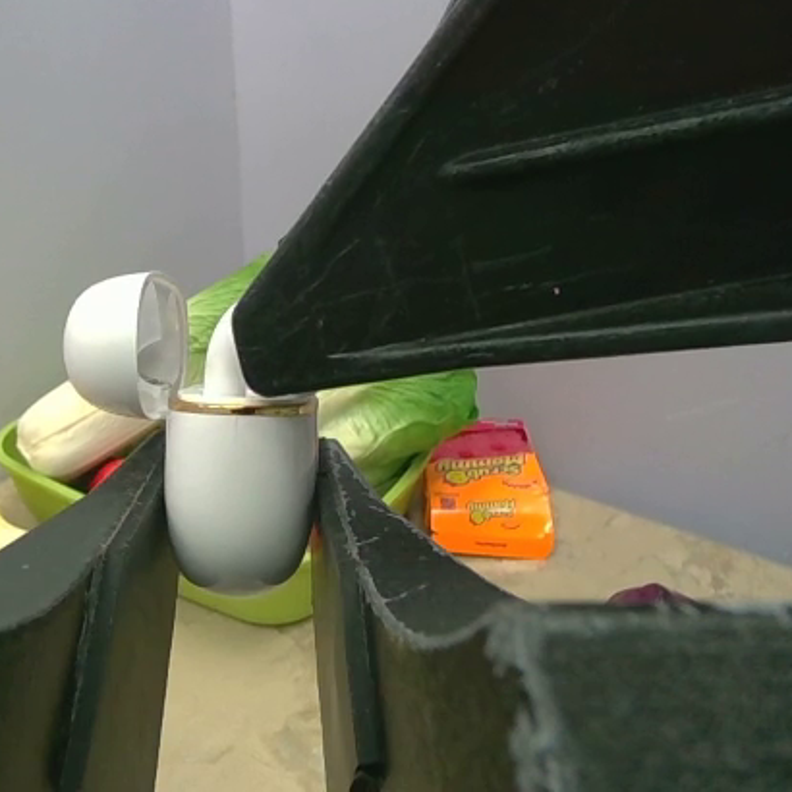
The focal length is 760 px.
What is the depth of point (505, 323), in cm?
9.3
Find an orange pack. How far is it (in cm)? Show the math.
Location: (489, 493)
Endpoints: (425, 490), (549, 490)
Size in pixels = 549 - 425 = 124 px
Physical size ≈ 10.6 cm
Distance from the camera = focal length · physical size / size in pixels = 760 · 10.6 / 124 = 65.0 cm
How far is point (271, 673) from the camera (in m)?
0.515
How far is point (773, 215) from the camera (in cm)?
8.4
